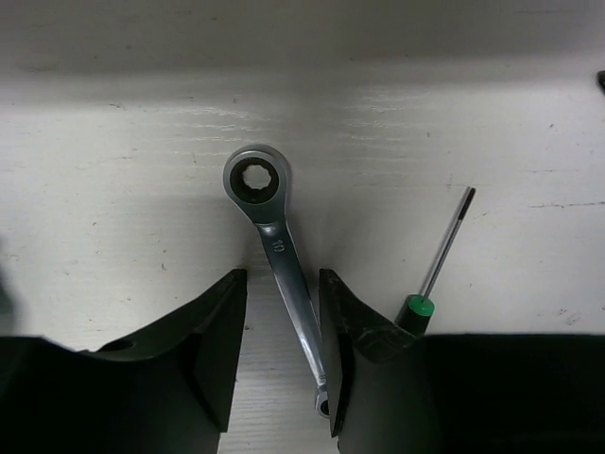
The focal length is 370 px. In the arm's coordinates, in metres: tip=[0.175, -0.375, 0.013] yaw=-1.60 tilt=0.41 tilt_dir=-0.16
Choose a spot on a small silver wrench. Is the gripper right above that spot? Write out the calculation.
Small silver wrench: at (281, 252)
Going straight down, the gripper lands at: (282, 272)
Error right in the picture ≈ 0.000 m
Error up in the picture ≈ 0.012 m
Picture right, in the arm's axes = (cos(yaw), sin(yaw)) = (cos(-1.60), sin(-1.60)) = (-0.029, -1.000)
Picture up, in the arm's axes = (-sin(yaw), cos(yaw)) = (1.000, -0.029)
Move = error right * picture right + error up * picture up = 0.000 * (-0.029, -1.000) + 0.012 * (1.000, -0.029) = (0.012, 0.000) m
Target = tip + move = (0.175, -0.375) + (0.012, 0.000) = (0.187, -0.375) m
Distance to move = sqrt(0.012^2 + 0.000^2) = 0.012 m
Lined up (within 0.02 m)? 0.012 < 0.02, so yes
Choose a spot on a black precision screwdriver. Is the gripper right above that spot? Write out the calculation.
Black precision screwdriver: at (438, 258)
Going straight down, the gripper lands at: (282, 272)
Error right in the picture ≈ 0.062 m
Error up in the picture ≈ 0.007 m
Picture right, in the arm's axes = (cos(yaw), sin(yaw)) = (cos(-1.60), sin(-1.60)) = (-0.029, -1.000)
Picture up, in the arm's axes = (-sin(yaw), cos(yaw)) = (1.000, -0.029)
Move = error right * picture right + error up * picture up = 0.062 * (-0.029, -1.000) + 0.007 * (1.000, -0.029) = (0.005, -0.062) m
Target = tip + move = (0.175, -0.375) + (0.005, -0.062) = (0.180, -0.437) m
Distance to move = sqrt(0.005^2 + (-0.062)^2) = 0.062 m
Lined up (within 0.02 m)? 0.062 >= 0.02, so no
